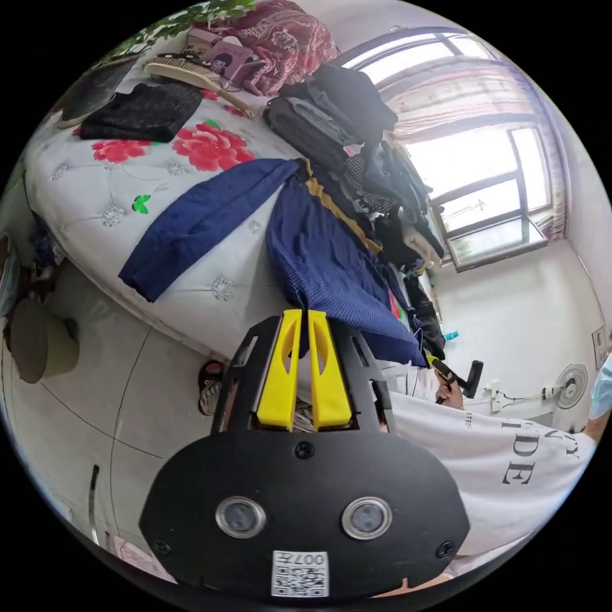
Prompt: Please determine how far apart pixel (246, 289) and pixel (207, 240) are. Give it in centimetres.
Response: 7.9

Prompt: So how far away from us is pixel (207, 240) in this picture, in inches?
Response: 7.3

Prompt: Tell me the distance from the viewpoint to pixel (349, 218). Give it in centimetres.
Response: 52.6

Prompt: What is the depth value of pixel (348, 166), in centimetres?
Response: 53.8

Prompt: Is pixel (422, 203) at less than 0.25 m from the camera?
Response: no

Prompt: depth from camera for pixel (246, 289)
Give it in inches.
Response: 8.9

